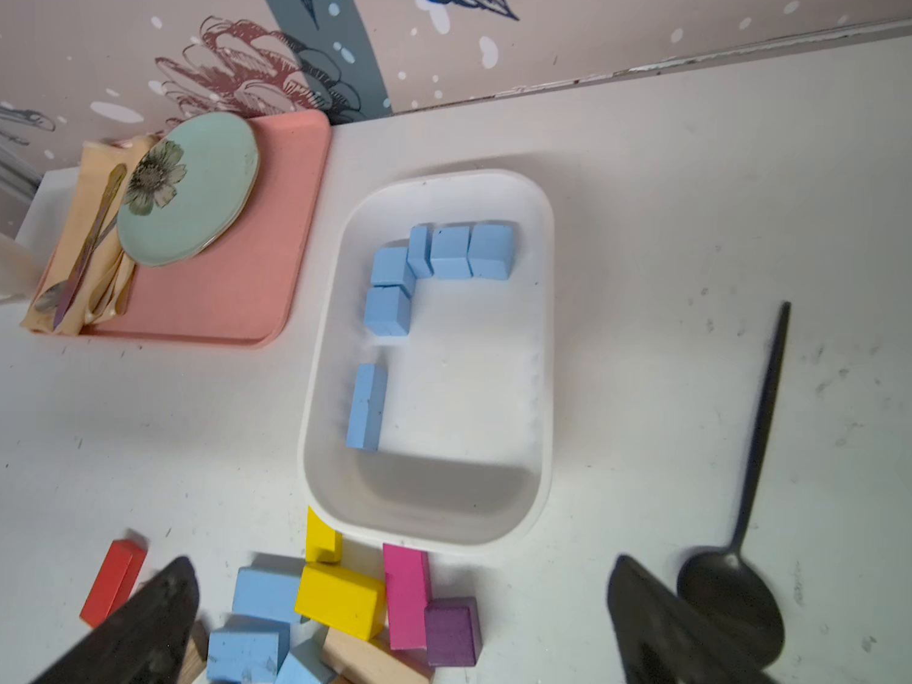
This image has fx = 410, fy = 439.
Q1. am i left of the white tray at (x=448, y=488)
(yes/no)
A1. Yes.

Q2. How far does the TCP still need to travel forward to reach the level of the black spoon (inches)?
A2. Roughly 3.4 inches.

Q3. Along the gripper's pointing direction, how far is the fingertip plane from the white tray (inches)?
A3. Roughly 6.4 inches.

Q4. From the wrist camera, does the black spoon show up left or right of the gripper?
A4. Right.

